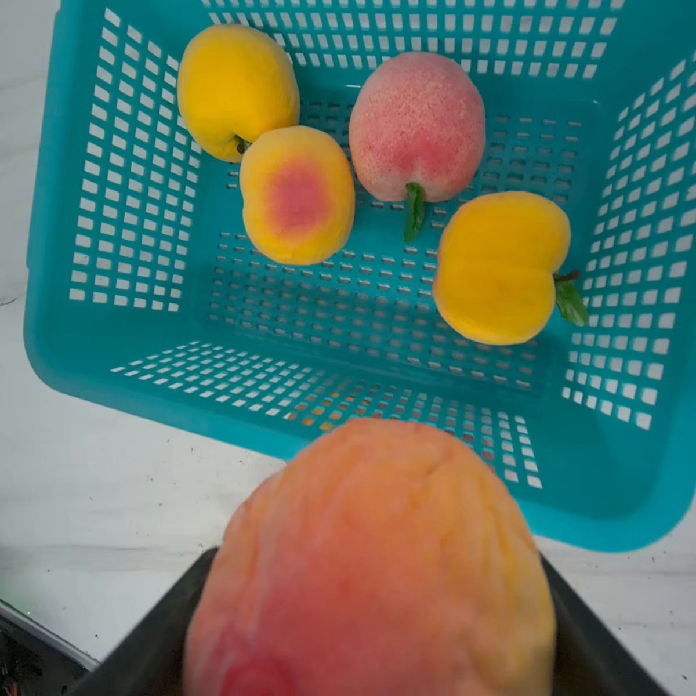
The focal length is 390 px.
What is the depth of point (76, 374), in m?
0.23
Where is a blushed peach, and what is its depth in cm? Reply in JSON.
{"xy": [372, 572], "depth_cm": 6.2}
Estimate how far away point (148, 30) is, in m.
0.26
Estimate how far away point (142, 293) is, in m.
0.28
